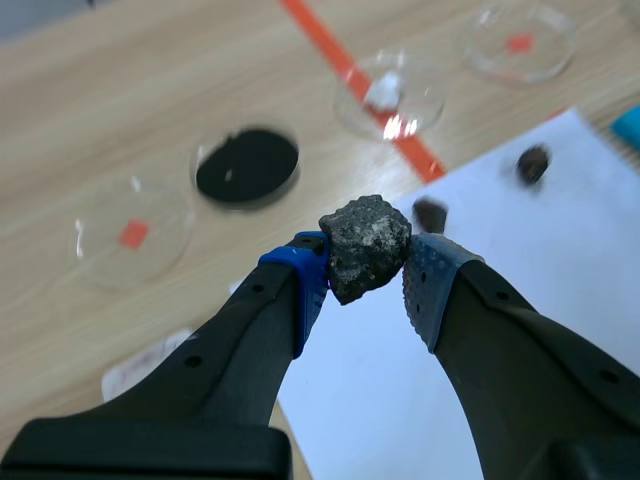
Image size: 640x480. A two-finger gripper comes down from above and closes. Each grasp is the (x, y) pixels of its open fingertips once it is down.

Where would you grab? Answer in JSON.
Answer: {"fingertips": [[368, 84], [411, 111]]}

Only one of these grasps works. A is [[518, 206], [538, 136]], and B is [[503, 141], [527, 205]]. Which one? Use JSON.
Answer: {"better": "A", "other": "slips"}

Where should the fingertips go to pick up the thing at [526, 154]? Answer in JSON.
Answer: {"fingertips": [[501, 171], [557, 168]]}

